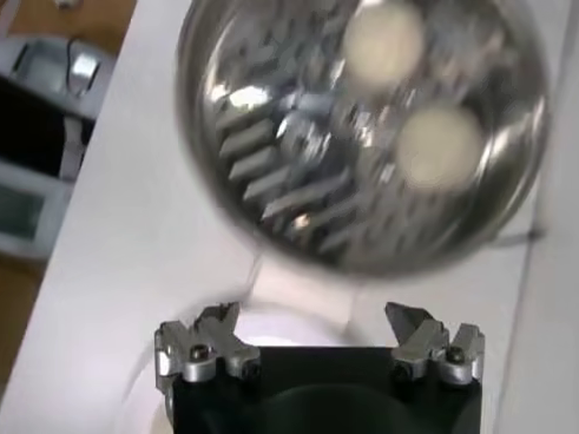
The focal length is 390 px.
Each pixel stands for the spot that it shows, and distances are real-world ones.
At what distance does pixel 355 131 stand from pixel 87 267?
1.160ft

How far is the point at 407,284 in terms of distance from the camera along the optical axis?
1.645ft

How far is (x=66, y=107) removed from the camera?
97.7cm

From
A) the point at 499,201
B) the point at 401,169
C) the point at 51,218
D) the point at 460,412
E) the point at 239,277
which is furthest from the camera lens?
the point at 51,218

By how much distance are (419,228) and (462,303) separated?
21.0 cm

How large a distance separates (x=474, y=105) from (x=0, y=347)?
4.236 ft

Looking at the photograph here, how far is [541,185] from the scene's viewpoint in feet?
1.737

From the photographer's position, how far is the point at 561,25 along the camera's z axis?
0.561 metres

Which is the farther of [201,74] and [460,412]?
[201,74]

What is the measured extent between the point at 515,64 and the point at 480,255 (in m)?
0.268

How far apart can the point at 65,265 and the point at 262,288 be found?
300 millimetres

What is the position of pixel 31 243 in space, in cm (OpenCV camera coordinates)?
(-62.9, 6.5, 94.3)

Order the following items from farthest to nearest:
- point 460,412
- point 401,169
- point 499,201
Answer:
1. point 401,169
2. point 499,201
3. point 460,412

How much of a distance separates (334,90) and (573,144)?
40.1cm

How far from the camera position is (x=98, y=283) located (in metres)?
0.468

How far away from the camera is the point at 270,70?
0.361m

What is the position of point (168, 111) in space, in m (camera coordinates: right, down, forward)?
(-0.156, -0.136, 0.499)

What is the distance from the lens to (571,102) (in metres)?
0.540

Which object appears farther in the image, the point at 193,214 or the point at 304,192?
the point at 193,214

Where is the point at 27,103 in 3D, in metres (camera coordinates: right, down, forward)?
(-0.564, -0.245, 0.834)

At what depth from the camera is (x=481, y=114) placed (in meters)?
0.354

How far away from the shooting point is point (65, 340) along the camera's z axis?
0.458m

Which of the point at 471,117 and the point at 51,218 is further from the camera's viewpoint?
the point at 51,218
